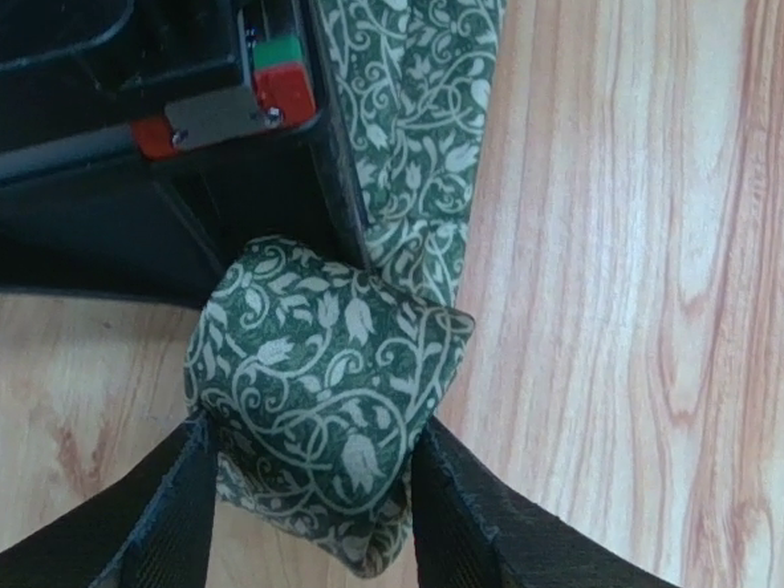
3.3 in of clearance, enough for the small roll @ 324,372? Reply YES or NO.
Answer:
YES
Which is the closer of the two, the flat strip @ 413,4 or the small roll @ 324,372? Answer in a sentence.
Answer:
Weighing the flat strip @ 413,4 against the small roll @ 324,372 for camera distance, the nearer is the small roll.
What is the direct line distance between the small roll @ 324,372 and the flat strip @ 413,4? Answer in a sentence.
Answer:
The estimated distance from the flat strip @ 413,4 to the small roll @ 324,372 is 95 mm.
